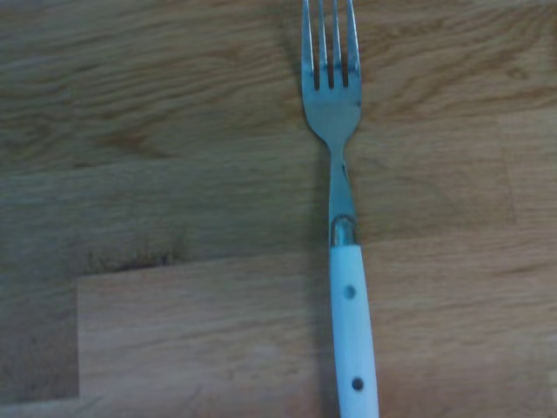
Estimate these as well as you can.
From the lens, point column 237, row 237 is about 23.9 cm away.
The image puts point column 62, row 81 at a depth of 26.1 cm.
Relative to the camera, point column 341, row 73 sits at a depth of 24.8 cm.
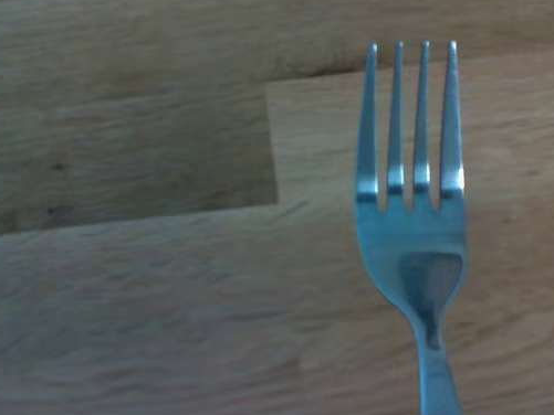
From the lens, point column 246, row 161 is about 25.2 cm away.
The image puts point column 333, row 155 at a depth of 25.1 cm.
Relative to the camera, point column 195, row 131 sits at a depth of 25.6 cm.
